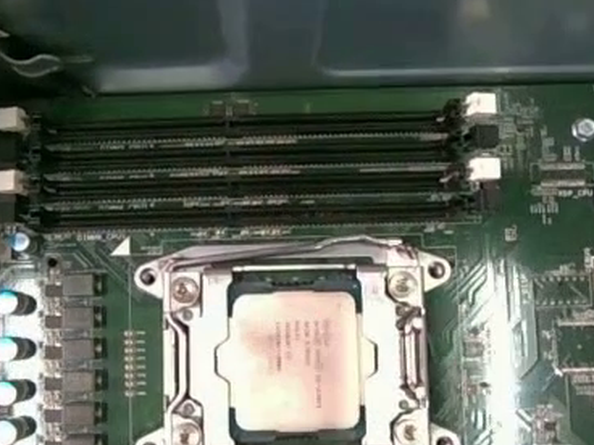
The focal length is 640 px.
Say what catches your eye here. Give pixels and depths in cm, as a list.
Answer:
- cpu [292,363]: 19.6 cm
- green motherboard [573,378]: 20.9 cm

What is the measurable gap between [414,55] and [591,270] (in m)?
0.091

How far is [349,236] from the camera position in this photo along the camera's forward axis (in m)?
0.211

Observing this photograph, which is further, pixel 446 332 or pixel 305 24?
pixel 446 332

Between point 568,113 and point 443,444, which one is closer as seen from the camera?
point 443,444

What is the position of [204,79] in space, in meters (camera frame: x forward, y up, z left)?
(0.218, 0.047, 0.031)

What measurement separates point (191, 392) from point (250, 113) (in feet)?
0.308

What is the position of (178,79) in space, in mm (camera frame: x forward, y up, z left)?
(217, 48, 40)

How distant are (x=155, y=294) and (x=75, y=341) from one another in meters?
0.029

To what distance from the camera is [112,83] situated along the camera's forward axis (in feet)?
0.710

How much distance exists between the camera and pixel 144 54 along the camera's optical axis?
0.201 metres

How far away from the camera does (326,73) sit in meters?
0.216

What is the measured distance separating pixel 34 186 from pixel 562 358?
0.178 m

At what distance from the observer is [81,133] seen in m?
0.211

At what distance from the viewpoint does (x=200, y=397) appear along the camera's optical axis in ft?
0.638

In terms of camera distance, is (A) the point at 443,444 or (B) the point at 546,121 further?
(B) the point at 546,121

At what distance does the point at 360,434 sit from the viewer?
19.6 centimetres

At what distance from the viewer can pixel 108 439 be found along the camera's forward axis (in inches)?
7.71
